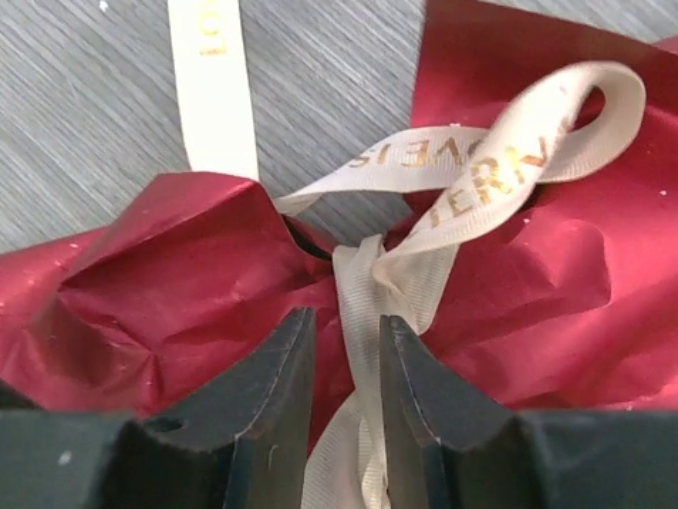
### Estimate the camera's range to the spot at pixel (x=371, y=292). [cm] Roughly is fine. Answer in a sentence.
The range from the camera to the spot at pixel (x=371, y=292) is 15 cm.

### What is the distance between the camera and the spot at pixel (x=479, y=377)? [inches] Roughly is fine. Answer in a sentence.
The distance from the camera to the spot at pixel (x=479, y=377) is 5 in.

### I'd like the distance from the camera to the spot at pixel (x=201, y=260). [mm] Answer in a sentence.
The depth of the spot at pixel (x=201, y=260) is 159 mm.

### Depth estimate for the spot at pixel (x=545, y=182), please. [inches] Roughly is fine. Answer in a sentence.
In this image, the depth of the spot at pixel (x=545, y=182) is roughly 6 in.

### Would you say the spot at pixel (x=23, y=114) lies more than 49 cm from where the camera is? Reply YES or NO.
NO.

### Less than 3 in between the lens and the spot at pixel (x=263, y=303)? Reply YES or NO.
NO.

